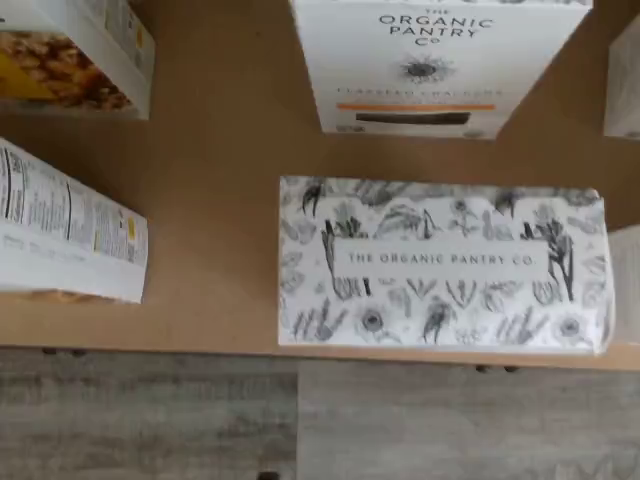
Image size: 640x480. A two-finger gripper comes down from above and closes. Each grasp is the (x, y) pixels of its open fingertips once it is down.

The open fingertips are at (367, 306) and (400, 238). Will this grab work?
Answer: No

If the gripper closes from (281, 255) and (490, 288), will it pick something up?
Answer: No

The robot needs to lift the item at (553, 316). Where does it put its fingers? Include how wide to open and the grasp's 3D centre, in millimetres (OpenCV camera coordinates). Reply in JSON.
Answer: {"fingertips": [[434, 376], [435, 172]], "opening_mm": 84, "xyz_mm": [43, 8, 247]}

